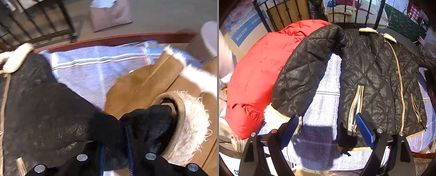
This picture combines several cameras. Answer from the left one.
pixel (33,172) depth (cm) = 6.2
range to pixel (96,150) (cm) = 9.2
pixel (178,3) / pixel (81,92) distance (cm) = 142.6
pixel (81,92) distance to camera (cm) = 42.2
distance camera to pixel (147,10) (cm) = 110.9
